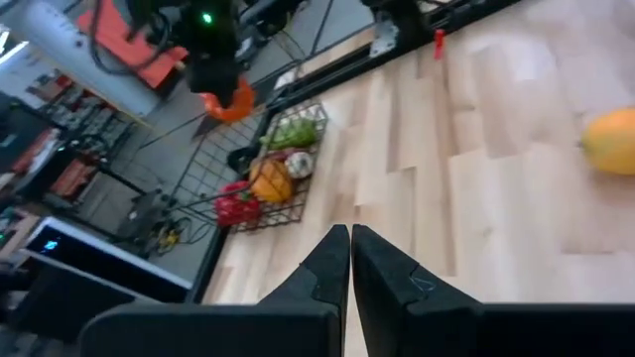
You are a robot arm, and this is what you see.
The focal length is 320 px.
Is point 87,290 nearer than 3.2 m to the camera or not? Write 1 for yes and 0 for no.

1

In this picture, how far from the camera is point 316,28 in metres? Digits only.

3.37

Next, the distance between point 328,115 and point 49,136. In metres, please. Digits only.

2.82

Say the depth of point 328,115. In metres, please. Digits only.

0.63

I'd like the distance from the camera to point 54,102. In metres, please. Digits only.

5.15

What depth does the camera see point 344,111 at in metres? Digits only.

0.61

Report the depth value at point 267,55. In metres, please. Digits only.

3.93

